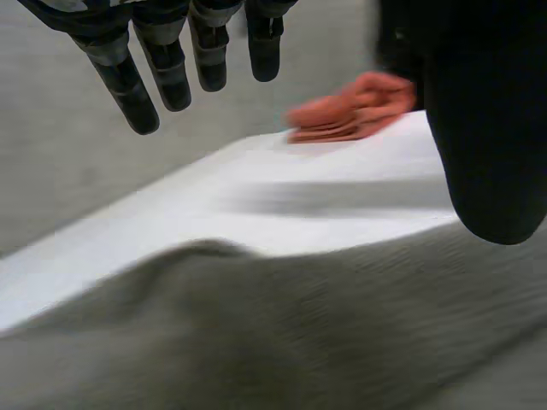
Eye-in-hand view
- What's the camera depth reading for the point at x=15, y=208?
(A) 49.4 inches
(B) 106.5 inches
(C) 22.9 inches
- C
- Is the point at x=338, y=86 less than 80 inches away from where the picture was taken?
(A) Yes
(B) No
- A
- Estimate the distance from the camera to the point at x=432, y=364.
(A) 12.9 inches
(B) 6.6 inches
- B
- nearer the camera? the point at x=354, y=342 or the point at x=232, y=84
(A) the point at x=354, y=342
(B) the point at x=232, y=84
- A
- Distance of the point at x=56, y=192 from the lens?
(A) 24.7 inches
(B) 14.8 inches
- A
